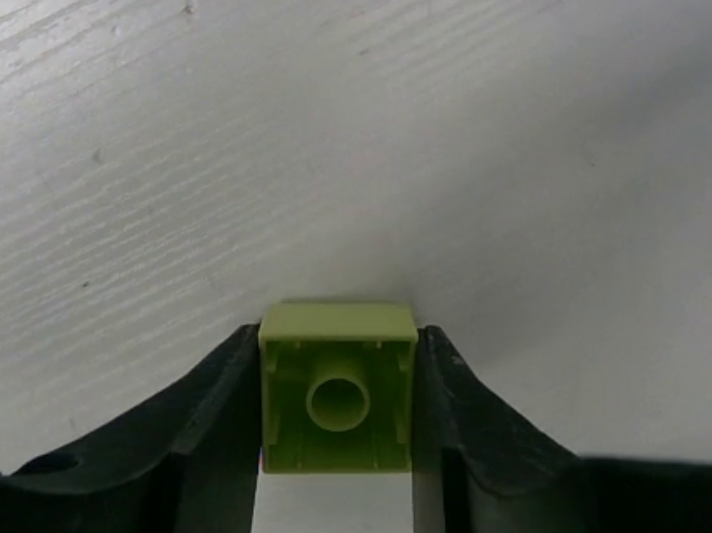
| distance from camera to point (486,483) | 6.3 centimeters |
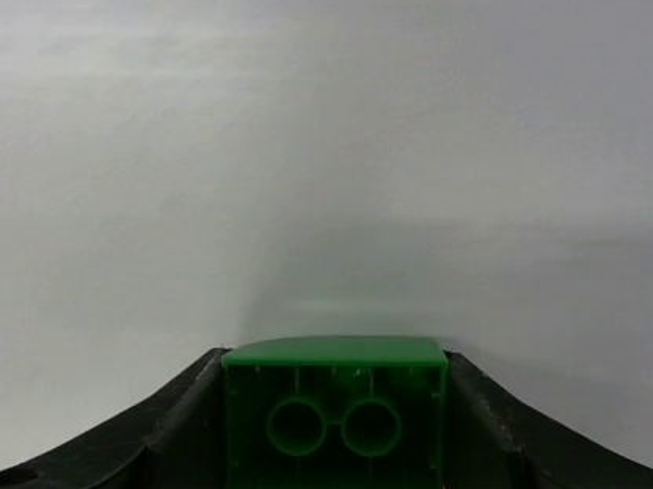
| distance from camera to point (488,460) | 9.3 centimeters |
